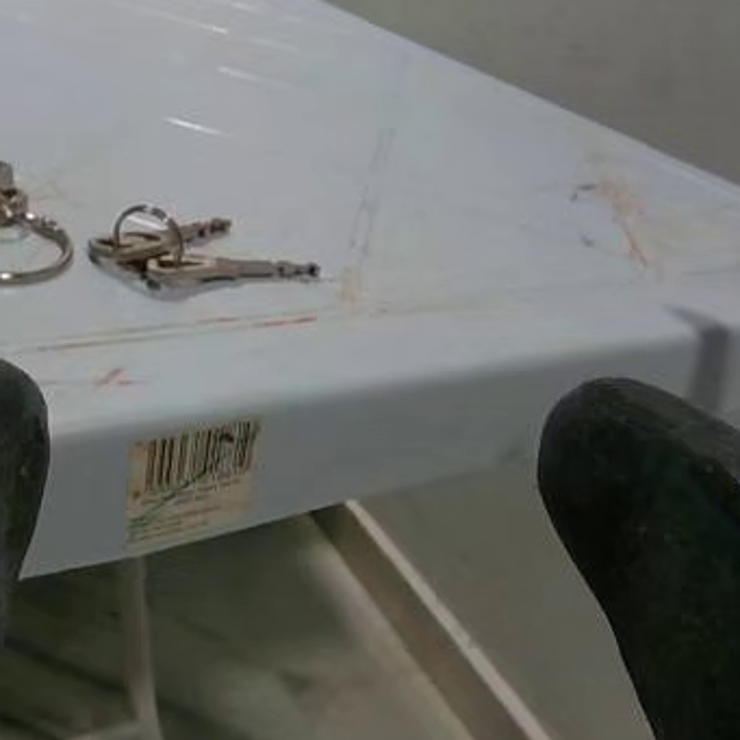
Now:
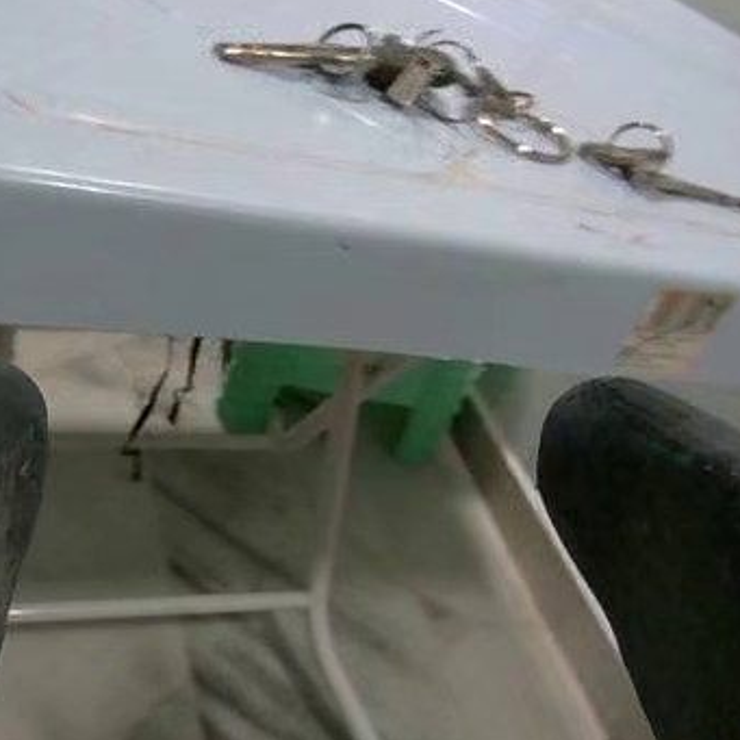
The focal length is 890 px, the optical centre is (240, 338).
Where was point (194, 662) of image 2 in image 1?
out of view
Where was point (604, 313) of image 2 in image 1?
[68, 491]
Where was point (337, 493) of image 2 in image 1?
[137, 605]
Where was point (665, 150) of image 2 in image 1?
[221, 222]
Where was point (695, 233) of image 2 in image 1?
[220, 335]
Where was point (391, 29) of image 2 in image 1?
out of view
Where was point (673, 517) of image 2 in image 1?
on the gripper
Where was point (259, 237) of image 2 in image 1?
out of view
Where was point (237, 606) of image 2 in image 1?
out of view
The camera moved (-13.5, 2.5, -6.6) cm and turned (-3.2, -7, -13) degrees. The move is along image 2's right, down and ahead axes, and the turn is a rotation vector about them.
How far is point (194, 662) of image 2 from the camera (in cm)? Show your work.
In image 1: out of view, so can't triangulate
Depth ~ 96.1 cm
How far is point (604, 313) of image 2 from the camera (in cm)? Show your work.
In image 1: (68, 491)
Lens distortion: small
Corrected for the turn = (68, 491) rotated by (3.2, 7, 13) degrees = (155, 409)
Parallax in x = 155 - 604 = -449 px
Pixels from centre = 155 - 240 = -85 px
Depth = (focal length * move right - pixels from centre * move ahead) / parallax = (890 * (-13.5) - (-85) * (-6.6)) / (-449) = (-12015 - 561) / (-449) = -12576 / (-449) = 28.0 cm
